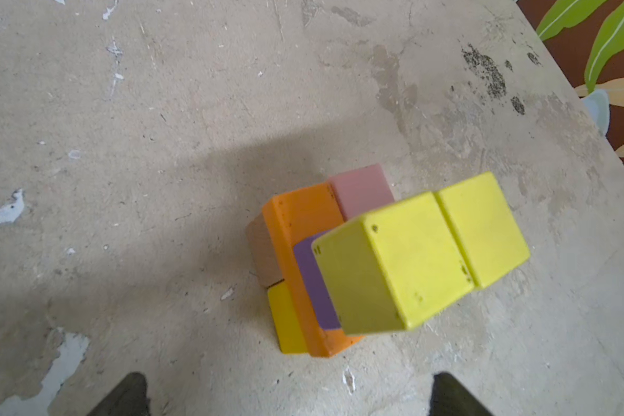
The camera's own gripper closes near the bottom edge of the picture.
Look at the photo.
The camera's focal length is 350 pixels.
[request] does the yellow-green block at (388, 258) fall within 3.1 centimeters of gripper tips
Format: JSON
[reply] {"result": false}
[request] does the yellow block at (293, 348) fall within 4 centimeters of gripper tips
Format: JSON
[reply] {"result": false}
